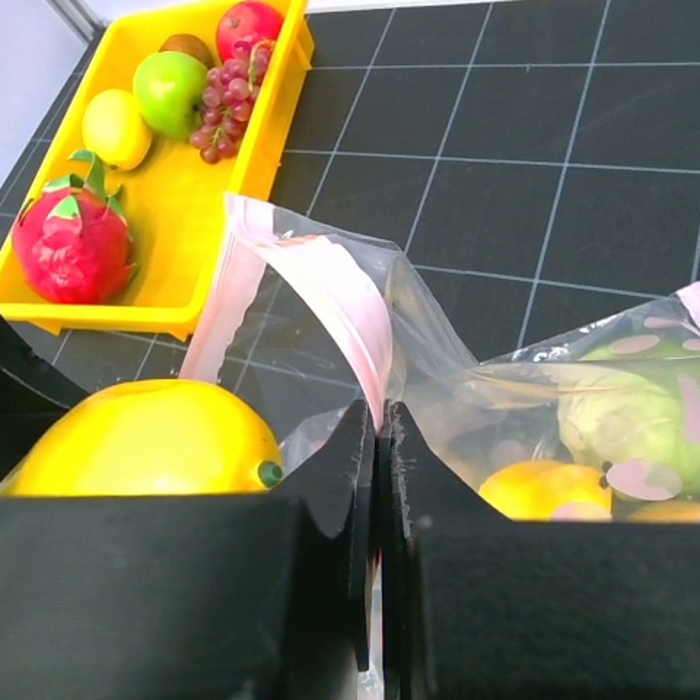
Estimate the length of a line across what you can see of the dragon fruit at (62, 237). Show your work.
Physical size ≈ 9.5 cm
Edge pixels: (16, 256), (123, 213)
Size in the image = √((123 - 16)² + (256 - 213)²) = 115 px
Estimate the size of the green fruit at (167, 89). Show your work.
Physical size ≈ 7.7 cm
Edge pixels: (160, 132), (175, 51)
Size in the image = √((175 - 160)² + (132 - 51)²) = 82 px
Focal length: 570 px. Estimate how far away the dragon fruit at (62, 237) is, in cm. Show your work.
Depth = focal length × physical size / size in the image = 570 × 9.5 / 115 = 47.1 cm
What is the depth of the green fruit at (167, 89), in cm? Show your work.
Depth = focal length × physical size / size in the image = 570 × 7.7 / 82 = 53.5 cm
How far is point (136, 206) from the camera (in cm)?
58.4
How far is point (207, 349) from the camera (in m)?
0.200
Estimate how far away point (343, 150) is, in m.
0.533
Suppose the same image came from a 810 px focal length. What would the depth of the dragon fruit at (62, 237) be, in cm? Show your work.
Depth = focal length × physical size / size in the image = 810 × 9.5 / 115 = 66.9 cm
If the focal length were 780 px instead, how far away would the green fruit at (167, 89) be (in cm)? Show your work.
Depth = focal length × physical size / size in the image = 780 × 7.7 / 82 = 73.2 cm
